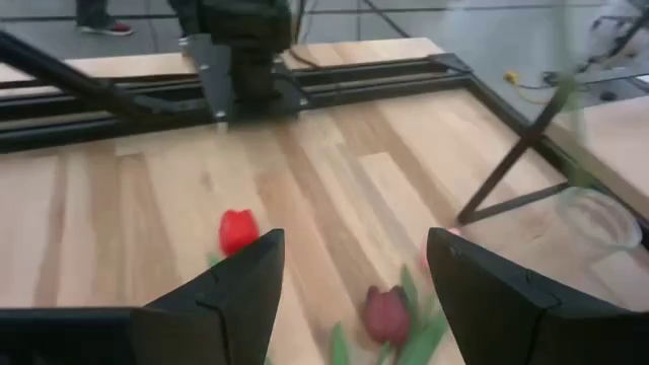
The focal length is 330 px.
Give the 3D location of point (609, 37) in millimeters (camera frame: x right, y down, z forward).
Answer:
(2728, -1404, 3124)

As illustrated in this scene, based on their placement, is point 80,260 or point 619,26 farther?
point 619,26

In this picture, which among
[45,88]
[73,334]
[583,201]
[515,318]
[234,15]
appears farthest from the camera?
[45,88]

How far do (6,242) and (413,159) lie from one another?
1.374ft

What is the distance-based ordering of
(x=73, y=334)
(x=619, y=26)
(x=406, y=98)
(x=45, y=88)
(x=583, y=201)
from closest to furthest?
(x=73, y=334) → (x=583, y=201) → (x=45, y=88) → (x=406, y=98) → (x=619, y=26)

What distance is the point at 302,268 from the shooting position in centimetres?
30.2

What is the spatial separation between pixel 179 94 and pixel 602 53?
381.8 cm

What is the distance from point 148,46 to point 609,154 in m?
2.38

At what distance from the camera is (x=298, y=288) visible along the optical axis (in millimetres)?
289

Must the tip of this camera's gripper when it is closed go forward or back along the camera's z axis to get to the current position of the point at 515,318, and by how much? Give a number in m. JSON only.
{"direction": "back", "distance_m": 0.045}

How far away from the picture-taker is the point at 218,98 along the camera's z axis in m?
0.41

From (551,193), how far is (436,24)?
300.8 centimetres

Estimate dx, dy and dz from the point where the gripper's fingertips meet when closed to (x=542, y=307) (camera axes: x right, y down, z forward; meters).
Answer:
(0.028, 0.004, -0.051)

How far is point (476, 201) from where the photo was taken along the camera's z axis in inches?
13.21

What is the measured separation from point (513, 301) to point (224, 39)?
0.38 m

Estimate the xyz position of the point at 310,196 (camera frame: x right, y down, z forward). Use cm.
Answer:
(-1.6, 1.4, 36.0)

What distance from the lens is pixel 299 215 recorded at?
1.115ft

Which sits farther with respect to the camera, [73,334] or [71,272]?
[71,272]

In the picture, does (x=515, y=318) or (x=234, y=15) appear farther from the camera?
(x=234, y=15)

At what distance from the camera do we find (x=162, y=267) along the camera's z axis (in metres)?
0.28

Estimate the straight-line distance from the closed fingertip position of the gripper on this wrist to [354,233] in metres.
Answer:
0.23

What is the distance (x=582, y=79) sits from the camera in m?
0.25

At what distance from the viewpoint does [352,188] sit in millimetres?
375

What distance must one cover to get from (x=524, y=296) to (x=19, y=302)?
0.34 m

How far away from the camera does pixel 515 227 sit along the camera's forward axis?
372mm

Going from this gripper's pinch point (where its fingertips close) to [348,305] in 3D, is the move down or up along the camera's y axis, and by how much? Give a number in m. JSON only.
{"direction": "down", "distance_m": 0.088}

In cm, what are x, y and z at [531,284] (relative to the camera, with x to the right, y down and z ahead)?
(4.2, 2.1, 6.7)
